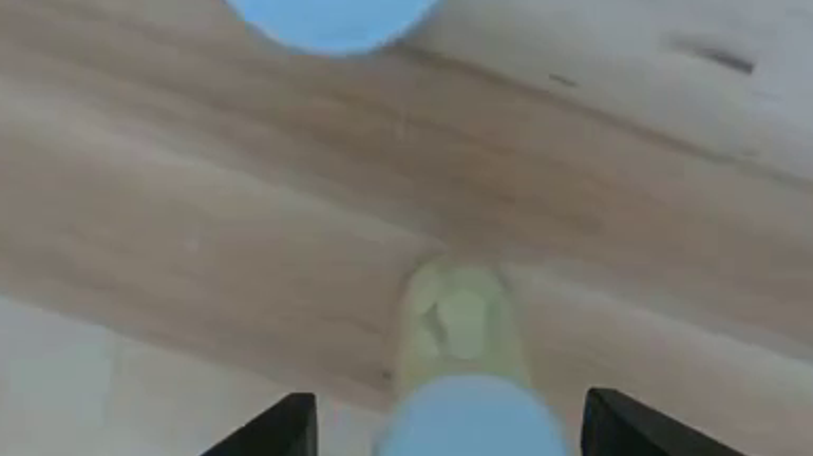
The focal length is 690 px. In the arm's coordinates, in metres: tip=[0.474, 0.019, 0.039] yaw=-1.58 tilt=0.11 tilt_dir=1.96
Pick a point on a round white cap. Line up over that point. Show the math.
Round white cap: pixel (467, 446)
Where the gripper would land: (457, 422)
Error right in the image ≈ 0.002 m
Error up in the image ≈ 0.011 m, ignoring height (the point only appears below the landing spot because of the viewpoint)
Image right, in the arm's axes = (cos(yaw), sin(yaw)) = (cos(-1.58), sin(-1.58)) = (-0.009, -1.000)
Image up, in the arm's axes = (-sin(yaw), cos(yaw)) = (1.000, -0.009)
Move = error right × image right + error up × image up = 0.002 × (-0.009, -1.000) + 0.011 × (1.000, -0.009) = (0.011, -0.002) m
New position = tip + move = (0.474, 0.019) + (0.011, -0.002) = (0.485, 0.017) m
Length of the move = √(0.011² + (-0.002)²) = 0.011 m
Lined up before moving (within 0.02 m)? 0.011 < 0.02, so yes
